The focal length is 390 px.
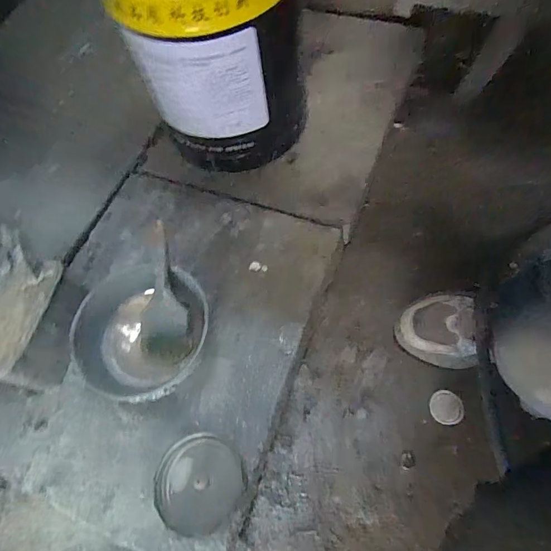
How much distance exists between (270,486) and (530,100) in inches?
28.09

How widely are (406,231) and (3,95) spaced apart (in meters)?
0.882

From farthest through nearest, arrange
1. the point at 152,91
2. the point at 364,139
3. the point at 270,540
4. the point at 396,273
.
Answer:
1. the point at 364,139
2. the point at 396,273
3. the point at 152,91
4. the point at 270,540

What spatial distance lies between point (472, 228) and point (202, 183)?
459mm

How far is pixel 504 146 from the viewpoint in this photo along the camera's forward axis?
66.3cm

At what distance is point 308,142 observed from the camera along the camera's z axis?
2.275 ft

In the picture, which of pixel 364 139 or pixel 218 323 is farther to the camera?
pixel 364 139

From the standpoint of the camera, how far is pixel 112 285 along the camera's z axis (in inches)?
20.58

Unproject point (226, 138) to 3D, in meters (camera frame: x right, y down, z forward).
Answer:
(-0.076, -0.210, 0.596)

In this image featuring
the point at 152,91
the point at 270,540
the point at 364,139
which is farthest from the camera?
the point at 364,139

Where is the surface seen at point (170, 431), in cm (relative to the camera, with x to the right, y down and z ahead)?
(-13.2, 19.7, 49.1)

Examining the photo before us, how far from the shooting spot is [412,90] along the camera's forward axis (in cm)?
75.1

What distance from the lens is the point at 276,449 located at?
0.538 metres

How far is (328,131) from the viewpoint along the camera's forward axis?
27.92 inches

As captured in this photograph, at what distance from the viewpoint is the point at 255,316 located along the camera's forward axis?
0.553m

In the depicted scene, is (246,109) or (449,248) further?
(449,248)

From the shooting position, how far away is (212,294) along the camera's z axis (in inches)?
22.58

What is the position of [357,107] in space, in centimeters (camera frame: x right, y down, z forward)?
(15.5, -31.8, 73.7)

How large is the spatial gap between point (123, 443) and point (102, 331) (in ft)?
0.477

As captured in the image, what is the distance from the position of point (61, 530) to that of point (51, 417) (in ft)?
0.484

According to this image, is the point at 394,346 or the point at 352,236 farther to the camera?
the point at 352,236

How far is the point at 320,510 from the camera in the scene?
50.7 centimetres

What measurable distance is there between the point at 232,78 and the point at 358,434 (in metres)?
0.509
